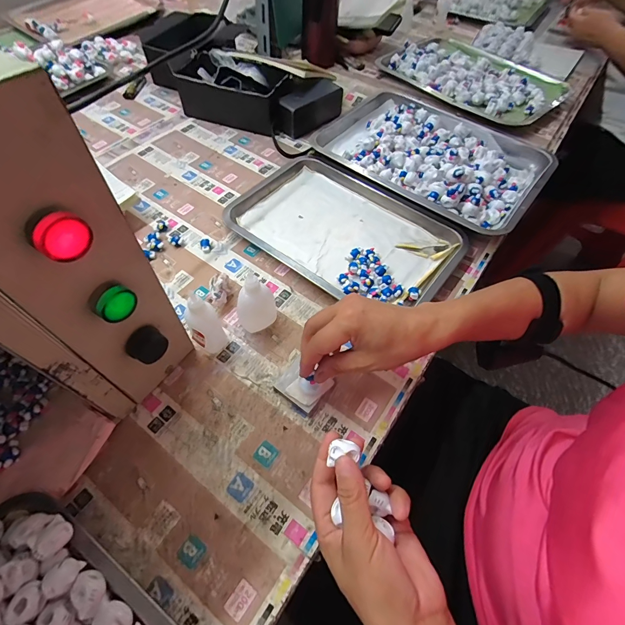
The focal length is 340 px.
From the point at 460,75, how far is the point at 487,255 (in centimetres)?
40.9

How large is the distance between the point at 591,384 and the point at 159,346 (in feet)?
4.463

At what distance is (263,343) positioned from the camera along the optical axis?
15.74 inches

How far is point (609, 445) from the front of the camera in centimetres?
25.1

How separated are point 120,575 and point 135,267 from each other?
236mm

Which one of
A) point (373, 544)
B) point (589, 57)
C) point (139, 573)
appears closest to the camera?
point (373, 544)

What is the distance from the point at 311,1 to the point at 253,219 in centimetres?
47.0

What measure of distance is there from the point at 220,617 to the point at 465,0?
124.6 centimetres

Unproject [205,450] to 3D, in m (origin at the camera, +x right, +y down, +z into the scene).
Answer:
(-0.104, 0.134, 0.329)

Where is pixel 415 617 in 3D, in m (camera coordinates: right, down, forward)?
(0.066, 0.196, 0.218)

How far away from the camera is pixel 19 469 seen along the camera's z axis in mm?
303

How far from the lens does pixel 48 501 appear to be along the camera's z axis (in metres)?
0.283

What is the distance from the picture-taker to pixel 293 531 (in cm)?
29.6

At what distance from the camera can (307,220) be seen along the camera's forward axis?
52.0 centimetres

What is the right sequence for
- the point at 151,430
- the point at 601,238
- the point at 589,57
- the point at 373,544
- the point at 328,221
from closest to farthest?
the point at 373,544
the point at 151,430
the point at 328,221
the point at 589,57
the point at 601,238

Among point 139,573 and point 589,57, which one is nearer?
point 139,573

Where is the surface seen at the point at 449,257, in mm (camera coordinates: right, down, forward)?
(190, -76, 470)

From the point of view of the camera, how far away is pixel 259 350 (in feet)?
1.296

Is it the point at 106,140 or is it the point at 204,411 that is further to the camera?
the point at 106,140

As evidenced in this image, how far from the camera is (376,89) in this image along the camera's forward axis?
2.273 feet

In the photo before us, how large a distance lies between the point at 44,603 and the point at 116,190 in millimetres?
445

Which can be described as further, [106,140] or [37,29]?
[37,29]

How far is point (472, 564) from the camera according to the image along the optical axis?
1.208 ft
